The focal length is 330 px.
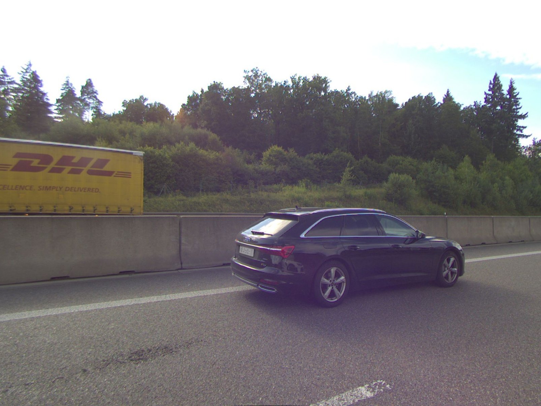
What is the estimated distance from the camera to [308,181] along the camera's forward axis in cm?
4574

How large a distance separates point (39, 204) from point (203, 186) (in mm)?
23364

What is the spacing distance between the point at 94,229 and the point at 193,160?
3295cm

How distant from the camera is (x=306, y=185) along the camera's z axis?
146 feet

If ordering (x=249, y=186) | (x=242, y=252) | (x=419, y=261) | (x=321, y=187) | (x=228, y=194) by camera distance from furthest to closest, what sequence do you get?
1. (x=321, y=187)
2. (x=249, y=186)
3. (x=228, y=194)
4. (x=419, y=261)
5. (x=242, y=252)

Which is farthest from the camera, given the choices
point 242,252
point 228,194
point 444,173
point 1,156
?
point 444,173

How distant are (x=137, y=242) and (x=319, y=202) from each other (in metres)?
31.2

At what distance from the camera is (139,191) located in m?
17.2

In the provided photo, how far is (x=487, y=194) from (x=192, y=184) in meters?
49.2

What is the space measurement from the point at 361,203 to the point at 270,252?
38425 millimetres

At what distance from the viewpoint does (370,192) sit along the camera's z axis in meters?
44.9

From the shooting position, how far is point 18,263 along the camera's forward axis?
20.2 ft

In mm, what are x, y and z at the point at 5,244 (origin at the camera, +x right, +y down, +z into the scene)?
(-4841, 731, 6092)

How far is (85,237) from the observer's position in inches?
265

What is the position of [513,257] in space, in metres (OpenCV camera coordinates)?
(7.32, 1.59, 9.98)

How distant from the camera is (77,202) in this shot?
15.9m

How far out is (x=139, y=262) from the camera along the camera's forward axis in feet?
23.5

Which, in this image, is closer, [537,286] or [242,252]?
[242,252]

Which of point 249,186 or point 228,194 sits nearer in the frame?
point 228,194

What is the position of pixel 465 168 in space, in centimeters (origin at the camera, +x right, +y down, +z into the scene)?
(3231, -549, 5505)

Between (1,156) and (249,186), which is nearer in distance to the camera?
(1,156)

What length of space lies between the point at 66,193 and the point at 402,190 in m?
39.7

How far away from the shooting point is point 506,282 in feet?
22.0
